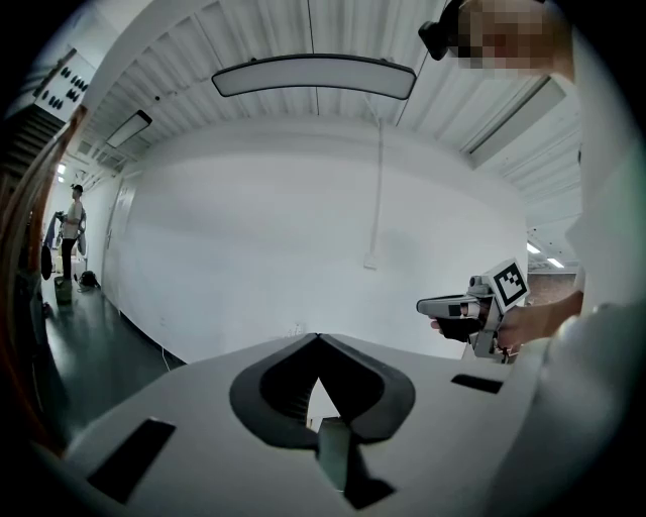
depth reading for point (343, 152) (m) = 1.057
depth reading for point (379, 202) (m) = 1.016
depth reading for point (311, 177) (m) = 1.054
